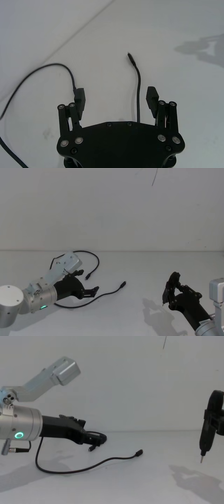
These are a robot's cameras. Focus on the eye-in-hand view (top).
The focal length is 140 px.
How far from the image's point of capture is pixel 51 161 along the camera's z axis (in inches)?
9.71

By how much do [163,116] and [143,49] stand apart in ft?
0.754

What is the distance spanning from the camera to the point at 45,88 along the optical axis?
0.354 m

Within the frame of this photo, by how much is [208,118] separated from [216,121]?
0.039ft

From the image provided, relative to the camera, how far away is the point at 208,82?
25.0cm

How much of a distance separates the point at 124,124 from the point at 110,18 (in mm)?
414

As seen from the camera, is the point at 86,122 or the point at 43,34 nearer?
the point at 86,122

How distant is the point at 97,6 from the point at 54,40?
19.6 cm

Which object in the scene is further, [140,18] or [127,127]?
[140,18]

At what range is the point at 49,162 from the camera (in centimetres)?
24.7

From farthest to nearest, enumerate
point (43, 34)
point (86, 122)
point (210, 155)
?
point (43, 34)
point (86, 122)
point (210, 155)

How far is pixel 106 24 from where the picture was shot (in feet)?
1.429

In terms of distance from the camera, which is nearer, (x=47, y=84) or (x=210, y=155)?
(x=210, y=155)

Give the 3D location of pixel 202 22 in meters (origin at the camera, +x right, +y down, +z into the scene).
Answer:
(0.219, -0.151, 0.336)

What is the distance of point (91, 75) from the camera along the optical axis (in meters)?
0.334

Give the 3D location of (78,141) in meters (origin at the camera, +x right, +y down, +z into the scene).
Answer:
(-0.025, 0.043, 0.103)

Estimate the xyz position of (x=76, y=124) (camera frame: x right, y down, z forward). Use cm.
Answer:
(-3.5, 3.9, 13.4)

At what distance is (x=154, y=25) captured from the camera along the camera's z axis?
377 millimetres

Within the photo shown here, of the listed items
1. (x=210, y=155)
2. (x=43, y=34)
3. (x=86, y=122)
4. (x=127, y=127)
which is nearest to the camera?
(x=127, y=127)

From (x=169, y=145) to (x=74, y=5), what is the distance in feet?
1.641

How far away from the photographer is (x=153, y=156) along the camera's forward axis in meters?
0.091

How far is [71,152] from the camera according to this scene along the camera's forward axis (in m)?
0.097
